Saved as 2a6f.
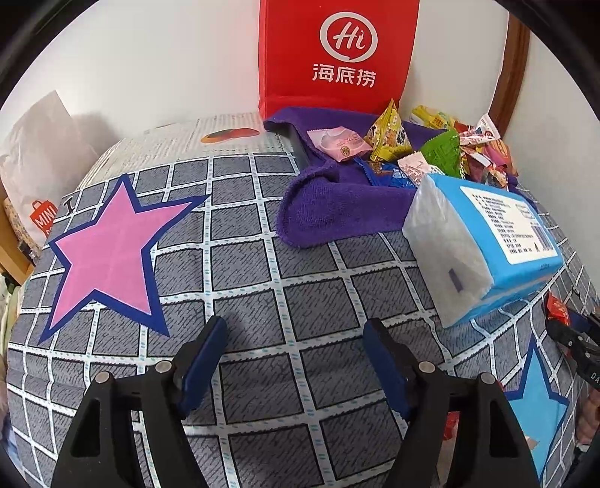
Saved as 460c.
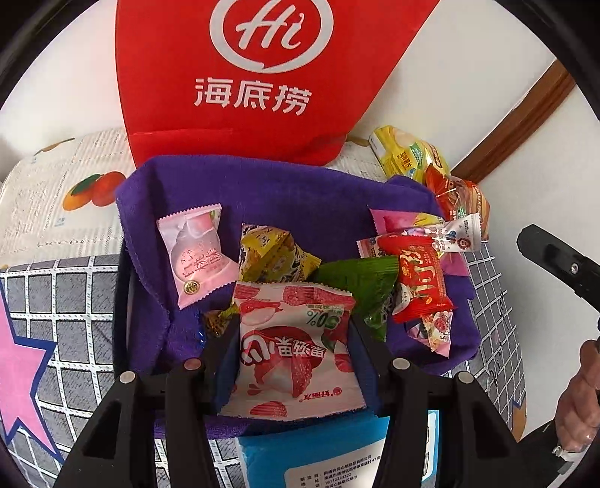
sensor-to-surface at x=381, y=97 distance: 27.3 cm
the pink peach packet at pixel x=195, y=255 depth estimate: 15.3 cm
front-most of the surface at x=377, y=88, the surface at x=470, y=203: the surface at x=377, y=88
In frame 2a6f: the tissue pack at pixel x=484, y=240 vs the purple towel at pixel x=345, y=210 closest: the tissue pack
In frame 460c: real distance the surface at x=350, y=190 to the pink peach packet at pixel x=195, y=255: 16.1 cm
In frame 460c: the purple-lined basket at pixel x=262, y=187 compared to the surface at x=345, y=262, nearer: the surface at x=345, y=262
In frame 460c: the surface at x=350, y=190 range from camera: 22.5 cm
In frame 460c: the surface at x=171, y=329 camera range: 13.7 cm
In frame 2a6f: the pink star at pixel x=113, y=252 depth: 13.8 cm
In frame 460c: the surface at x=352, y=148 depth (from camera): 31.5 cm
